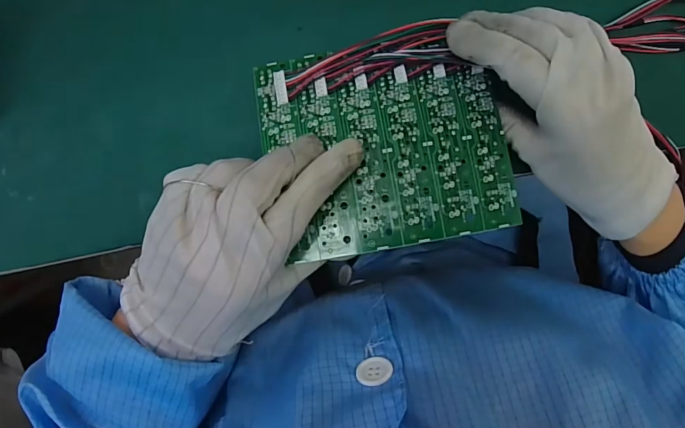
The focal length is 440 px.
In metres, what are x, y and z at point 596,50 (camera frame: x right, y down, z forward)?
(0.135, -0.088, 0.194)

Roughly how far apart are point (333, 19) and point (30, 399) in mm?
327

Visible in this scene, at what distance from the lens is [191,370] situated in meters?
0.22

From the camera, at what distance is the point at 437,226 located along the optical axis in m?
0.24

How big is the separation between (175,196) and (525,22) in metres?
0.20

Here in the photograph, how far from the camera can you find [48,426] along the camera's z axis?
22.1cm

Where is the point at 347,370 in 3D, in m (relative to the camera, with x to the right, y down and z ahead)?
(0.002, 0.087, 0.232)

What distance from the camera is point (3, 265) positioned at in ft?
0.98

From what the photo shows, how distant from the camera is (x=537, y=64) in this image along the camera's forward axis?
19.0 centimetres

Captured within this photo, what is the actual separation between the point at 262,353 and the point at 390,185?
14.3cm

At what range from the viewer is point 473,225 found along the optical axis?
23.5 cm

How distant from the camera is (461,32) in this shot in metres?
0.22

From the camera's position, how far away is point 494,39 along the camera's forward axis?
0.671 feet

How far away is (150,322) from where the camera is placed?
0.22 metres

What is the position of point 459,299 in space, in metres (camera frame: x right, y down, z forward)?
(0.074, 0.054, 0.266)
